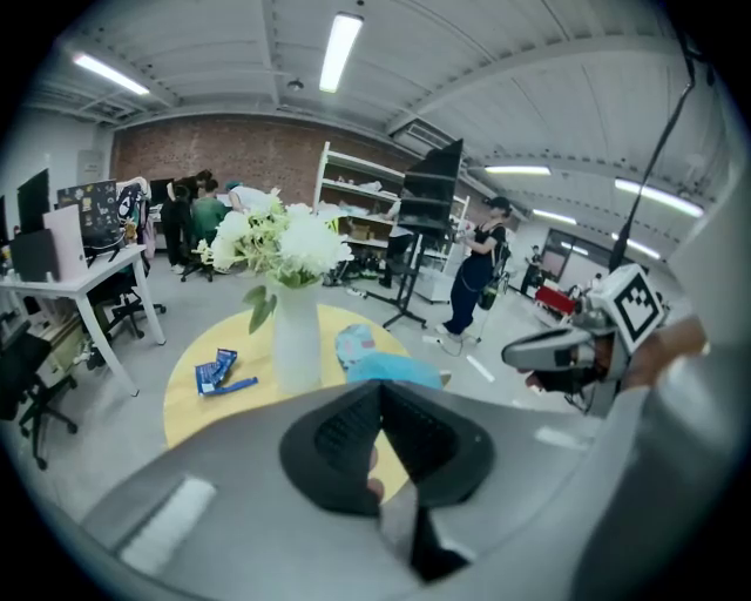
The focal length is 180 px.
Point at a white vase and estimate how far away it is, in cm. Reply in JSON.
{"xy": [296, 316], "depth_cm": 24.7}
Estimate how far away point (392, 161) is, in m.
3.057
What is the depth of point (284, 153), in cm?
234.3
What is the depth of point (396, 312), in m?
2.194
